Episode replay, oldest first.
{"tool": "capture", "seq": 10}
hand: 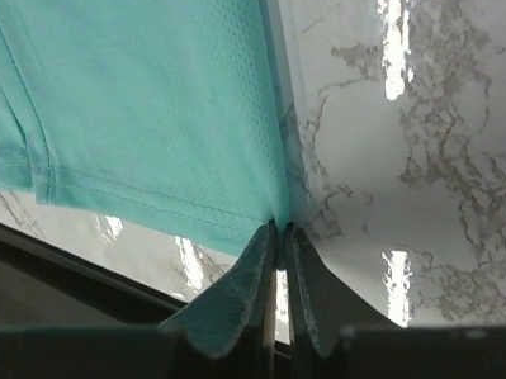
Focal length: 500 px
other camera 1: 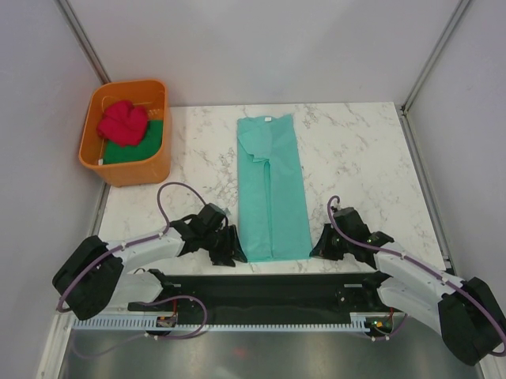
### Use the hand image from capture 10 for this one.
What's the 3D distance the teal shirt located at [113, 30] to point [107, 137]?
~4.3 centimeters.

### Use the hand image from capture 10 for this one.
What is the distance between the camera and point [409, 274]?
~13.4 centimeters.

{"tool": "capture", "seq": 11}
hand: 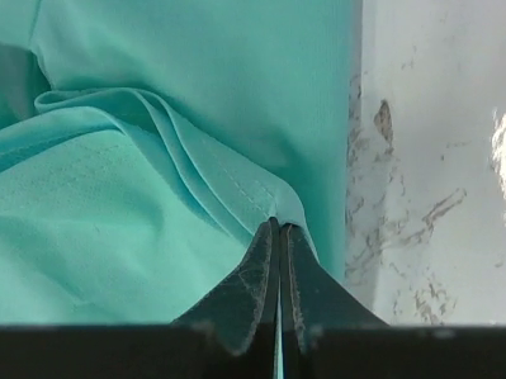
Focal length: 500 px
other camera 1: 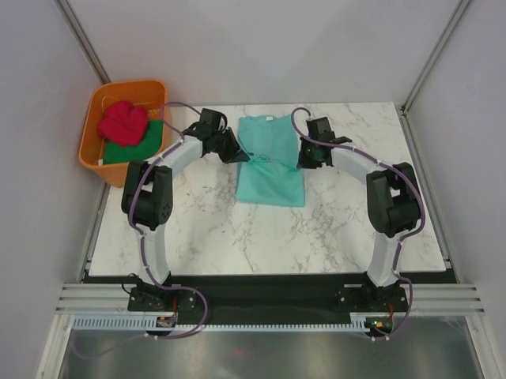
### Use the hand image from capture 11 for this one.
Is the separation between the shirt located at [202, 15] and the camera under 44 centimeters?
Yep.

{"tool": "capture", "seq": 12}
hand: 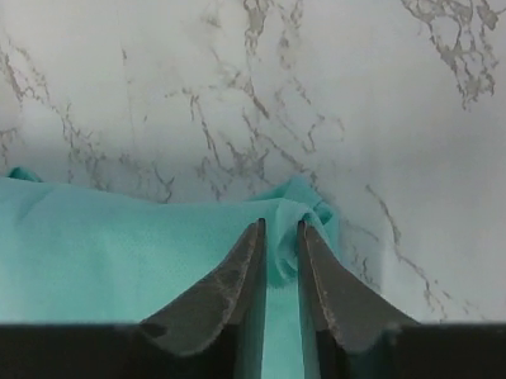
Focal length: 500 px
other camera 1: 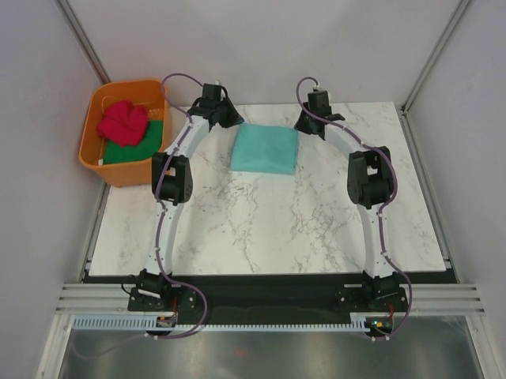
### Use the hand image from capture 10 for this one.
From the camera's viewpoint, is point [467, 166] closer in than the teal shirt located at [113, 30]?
Yep.

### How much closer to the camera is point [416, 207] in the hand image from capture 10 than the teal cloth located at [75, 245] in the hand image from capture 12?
8.6 centimeters.

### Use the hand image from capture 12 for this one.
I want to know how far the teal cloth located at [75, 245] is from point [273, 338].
~8.8 centimeters.

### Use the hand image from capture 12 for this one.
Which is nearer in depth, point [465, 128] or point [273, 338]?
Point [465, 128].

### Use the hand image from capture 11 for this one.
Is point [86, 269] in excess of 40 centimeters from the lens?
Nope.

